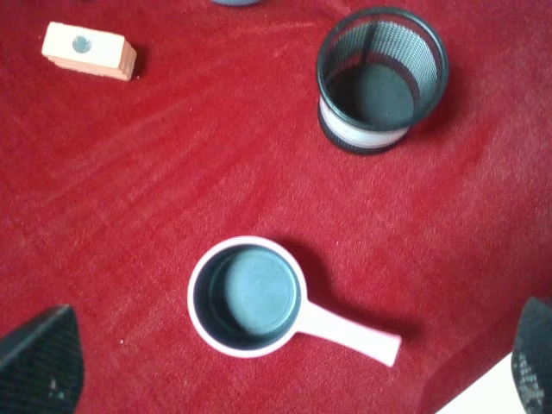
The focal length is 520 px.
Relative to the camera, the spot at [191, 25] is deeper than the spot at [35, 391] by 37.6 cm.
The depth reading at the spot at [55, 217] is 44.9 cm.
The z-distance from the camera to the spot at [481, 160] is 44.2 cm.
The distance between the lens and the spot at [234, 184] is 44.7 cm.
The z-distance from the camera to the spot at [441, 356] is 42.4 cm.
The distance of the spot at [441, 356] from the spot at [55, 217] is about 34.1 cm.
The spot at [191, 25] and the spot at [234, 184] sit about 14.6 cm from each other.
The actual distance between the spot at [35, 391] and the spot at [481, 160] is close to 41.7 cm.
